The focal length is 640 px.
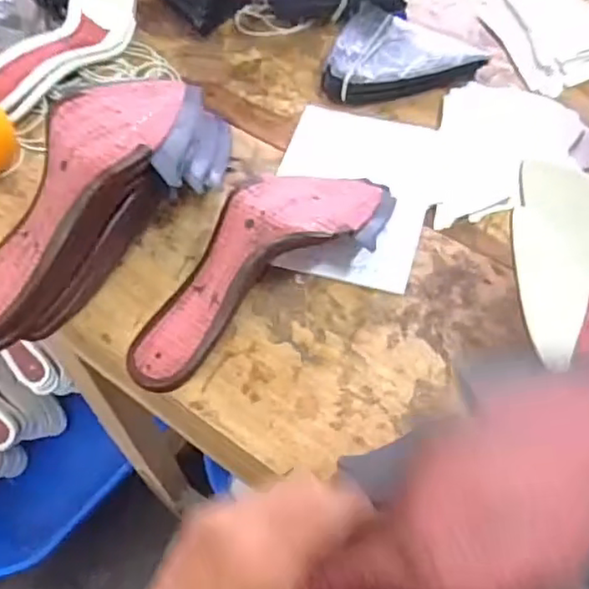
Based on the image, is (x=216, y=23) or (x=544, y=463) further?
(x=216, y=23)

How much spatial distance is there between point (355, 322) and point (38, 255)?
0.229 m

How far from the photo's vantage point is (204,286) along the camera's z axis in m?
0.460

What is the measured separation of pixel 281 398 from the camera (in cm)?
43.9

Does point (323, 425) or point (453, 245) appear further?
point (453, 245)

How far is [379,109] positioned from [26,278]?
346 millimetres

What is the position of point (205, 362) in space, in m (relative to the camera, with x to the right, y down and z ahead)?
(-0.063, 0.048, 0.453)

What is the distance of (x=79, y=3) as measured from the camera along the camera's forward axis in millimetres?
649

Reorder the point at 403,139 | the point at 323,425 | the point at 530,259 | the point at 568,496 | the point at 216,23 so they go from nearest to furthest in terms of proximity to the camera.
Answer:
1. the point at 568,496
2. the point at 323,425
3. the point at 530,259
4. the point at 403,139
5. the point at 216,23

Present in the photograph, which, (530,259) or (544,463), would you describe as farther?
(530,259)

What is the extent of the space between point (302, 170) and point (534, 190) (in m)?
0.184

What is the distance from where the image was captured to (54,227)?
1.432 feet

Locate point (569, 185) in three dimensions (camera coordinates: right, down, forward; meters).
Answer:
(0.200, -0.079, 0.472)

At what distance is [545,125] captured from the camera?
57.3 cm

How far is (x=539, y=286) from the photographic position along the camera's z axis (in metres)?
0.467

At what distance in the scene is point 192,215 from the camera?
20.84 inches

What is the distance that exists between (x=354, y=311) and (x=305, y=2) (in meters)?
0.330

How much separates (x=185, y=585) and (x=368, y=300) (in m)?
0.251

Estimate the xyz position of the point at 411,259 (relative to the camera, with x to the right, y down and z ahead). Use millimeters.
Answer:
(91, -27, 499)

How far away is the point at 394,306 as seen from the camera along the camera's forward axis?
48.0 centimetres

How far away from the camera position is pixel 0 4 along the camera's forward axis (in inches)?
59.45

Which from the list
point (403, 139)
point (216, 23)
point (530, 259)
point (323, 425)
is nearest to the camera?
point (323, 425)

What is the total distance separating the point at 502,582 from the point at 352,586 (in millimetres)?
67
